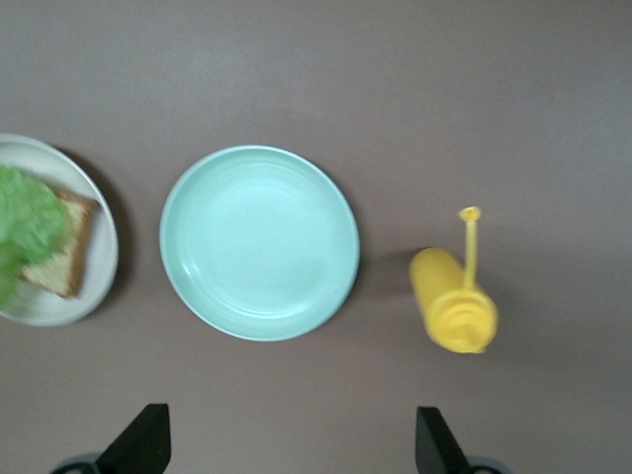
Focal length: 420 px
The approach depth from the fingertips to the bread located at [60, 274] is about 11.4in.
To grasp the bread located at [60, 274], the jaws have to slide left.
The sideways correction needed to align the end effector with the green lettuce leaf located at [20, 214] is 11.3in to the left.
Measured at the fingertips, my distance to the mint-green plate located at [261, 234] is 11.4in.
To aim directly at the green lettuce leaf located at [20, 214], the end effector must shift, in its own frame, up.
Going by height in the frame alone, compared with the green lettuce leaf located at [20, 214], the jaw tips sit lower.
